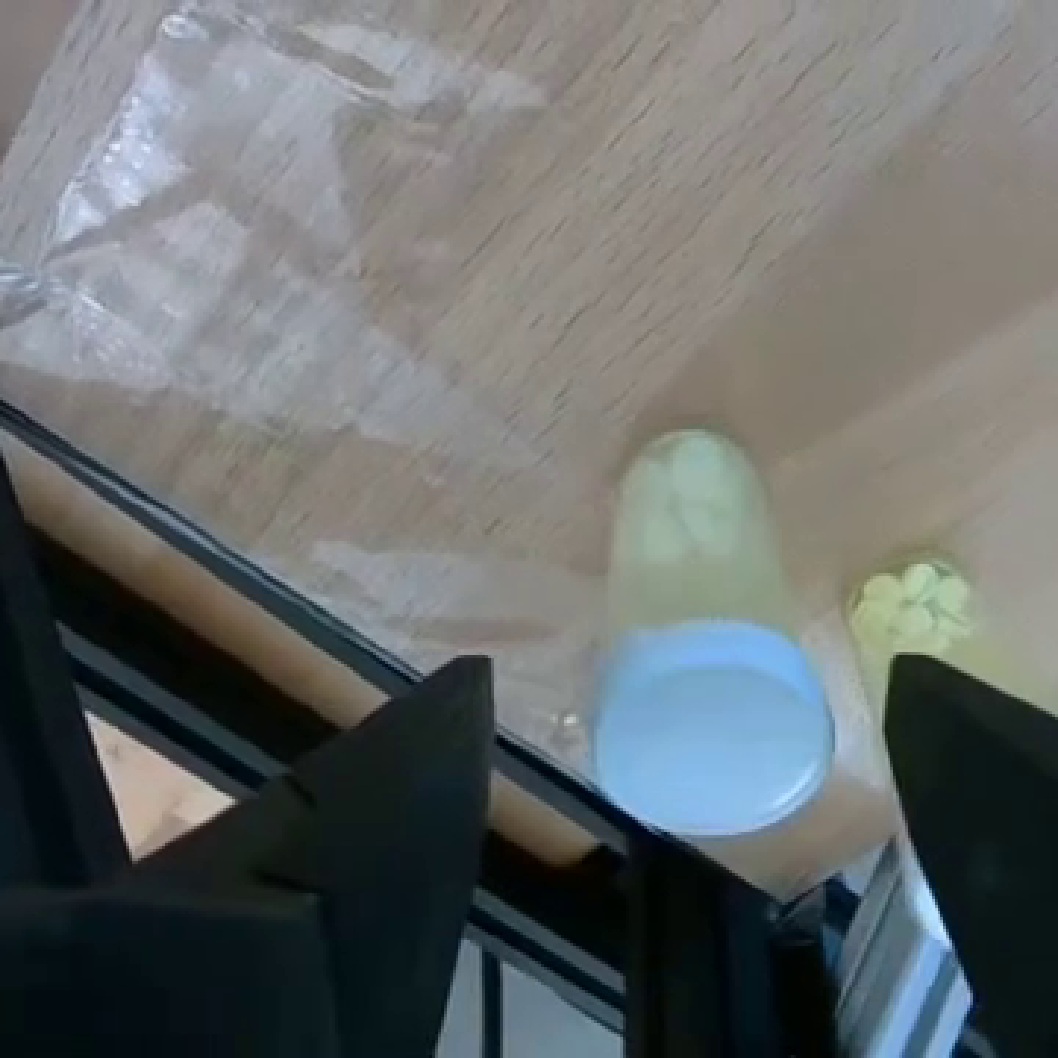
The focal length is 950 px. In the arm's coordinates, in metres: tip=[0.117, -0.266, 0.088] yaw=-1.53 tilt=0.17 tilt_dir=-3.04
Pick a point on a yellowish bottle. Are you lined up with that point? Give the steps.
Yellowish bottle: pixel (715, 730)
Going straight down, the gripper lands at: (684, 703)
Offset right in the picture ≈ 0.003 m
Offset up in the picture ≈ 0.000 m
Picture right, in the arm's axes = (cos(yaw), sin(yaw)) = (cos(-1.53), sin(-1.53)) = (0.041, -0.999)
Picture up, in the arm's axes = (-sin(yaw), cos(yaw)) = (0.999, 0.041)
Move = offset right × picture right + offset up × picture up = 0.003 × (0.041, -0.999) + 0.000 × (0.999, 0.041) = (0.000, -0.003) m
Target = tip + move = (0.117, -0.266) + (0.000, -0.003) = (0.117, -0.269) m
Distance to move = √(0.000² + (-0.003)²) = 0.003 m
Lined up (within 0.02 m)? 0.003 < 0.02, so yes
